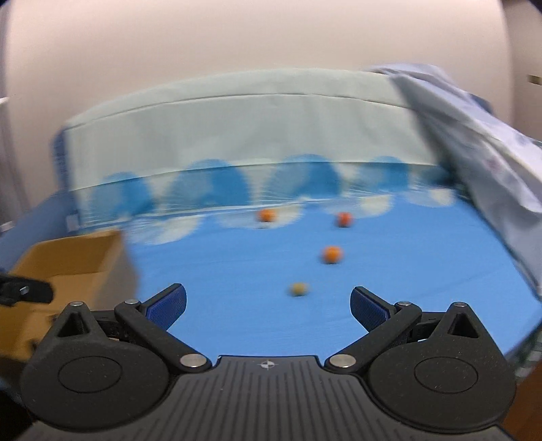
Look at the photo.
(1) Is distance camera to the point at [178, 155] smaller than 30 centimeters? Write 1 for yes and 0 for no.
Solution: 0
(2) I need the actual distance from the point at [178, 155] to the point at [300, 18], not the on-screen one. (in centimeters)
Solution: about 69.1 centimeters
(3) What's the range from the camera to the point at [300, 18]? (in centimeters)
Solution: about 70.9 centimeters
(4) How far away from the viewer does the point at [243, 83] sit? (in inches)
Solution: about 27.0 inches
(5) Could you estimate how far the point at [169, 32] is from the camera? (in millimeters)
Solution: about 665 millimeters
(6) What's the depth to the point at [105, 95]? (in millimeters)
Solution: about 725 millimeters
